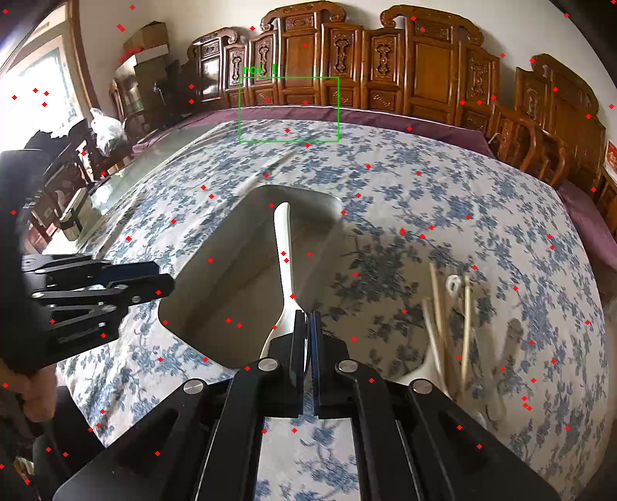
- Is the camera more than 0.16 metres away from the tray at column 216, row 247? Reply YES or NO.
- YES
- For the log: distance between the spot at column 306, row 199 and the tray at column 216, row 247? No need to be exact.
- approximately 0.12 metres
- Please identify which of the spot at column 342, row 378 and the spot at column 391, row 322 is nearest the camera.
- the spot at column 342, row 378
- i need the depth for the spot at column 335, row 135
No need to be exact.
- approximately 0.50 metres
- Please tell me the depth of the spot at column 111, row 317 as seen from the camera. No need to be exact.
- approximately 0.09 metres
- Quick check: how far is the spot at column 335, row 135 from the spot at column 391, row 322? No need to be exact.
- approximately 0.46 metres
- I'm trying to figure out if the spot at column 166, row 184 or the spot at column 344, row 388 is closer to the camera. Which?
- the spot at column 344, row 388
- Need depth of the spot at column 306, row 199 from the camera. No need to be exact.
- approximately 0.28 metres
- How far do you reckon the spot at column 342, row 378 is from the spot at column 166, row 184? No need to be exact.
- approximately 0.54 metres
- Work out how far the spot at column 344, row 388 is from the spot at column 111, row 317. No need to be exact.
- approximately 0.12 metres
